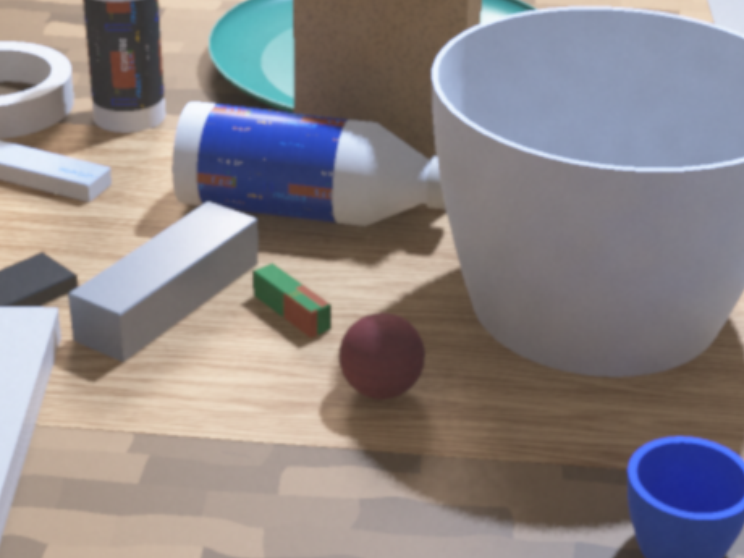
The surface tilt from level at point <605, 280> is 78 degrees.
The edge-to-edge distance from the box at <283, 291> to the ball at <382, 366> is 36 millimeters.
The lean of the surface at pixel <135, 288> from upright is 90 degrees.
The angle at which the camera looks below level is 33 degrees.
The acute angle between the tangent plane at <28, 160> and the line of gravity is 88 degrees.
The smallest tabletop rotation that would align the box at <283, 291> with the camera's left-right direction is 51 degrees.
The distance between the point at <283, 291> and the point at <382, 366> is 98 millimeters.
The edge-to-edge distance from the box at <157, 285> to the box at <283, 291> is 17 millimeters.
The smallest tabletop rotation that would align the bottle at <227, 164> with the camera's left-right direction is 12 degrees.
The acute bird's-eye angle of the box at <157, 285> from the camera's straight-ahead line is 32 degrees.
